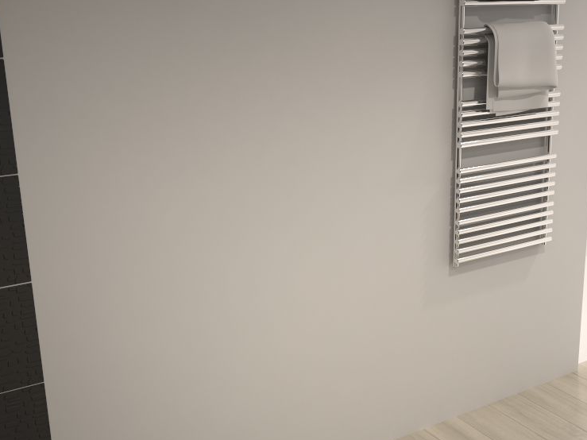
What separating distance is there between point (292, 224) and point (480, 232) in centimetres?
79

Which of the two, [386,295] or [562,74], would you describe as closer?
[386,295]

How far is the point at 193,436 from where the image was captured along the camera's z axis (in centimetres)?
214

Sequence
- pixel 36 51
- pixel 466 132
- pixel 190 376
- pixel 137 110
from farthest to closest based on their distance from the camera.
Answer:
pixel 466 132, pixel 190 376, pixel 137 110, pixel 36 51

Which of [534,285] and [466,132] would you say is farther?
[534,285]

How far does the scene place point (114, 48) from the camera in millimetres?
1770

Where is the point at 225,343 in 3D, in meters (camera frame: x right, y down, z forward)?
(-0.20, 0.37, 2.12)

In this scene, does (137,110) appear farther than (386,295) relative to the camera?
No

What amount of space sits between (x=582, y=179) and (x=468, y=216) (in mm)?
599

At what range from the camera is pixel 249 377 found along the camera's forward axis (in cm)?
219

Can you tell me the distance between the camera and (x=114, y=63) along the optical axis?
5.83 feet

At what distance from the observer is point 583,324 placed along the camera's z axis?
348cm

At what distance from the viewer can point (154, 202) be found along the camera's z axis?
1912mm

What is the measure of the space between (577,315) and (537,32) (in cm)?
123

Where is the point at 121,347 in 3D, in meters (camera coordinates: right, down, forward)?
(-0.48, 0.35, 1.96)

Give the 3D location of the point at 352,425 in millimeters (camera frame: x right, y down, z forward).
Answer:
(202, 705, 2447)

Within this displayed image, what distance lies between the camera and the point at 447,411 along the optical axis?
267 cm

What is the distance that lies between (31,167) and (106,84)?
28 cm

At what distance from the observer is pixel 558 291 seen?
285cm

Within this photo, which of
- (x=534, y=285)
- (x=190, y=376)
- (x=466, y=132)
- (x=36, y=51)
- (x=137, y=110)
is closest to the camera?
(x=36, y=51)

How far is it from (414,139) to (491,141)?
12.0 inches

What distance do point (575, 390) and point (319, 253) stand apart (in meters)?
1.36

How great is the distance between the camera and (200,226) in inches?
78.6
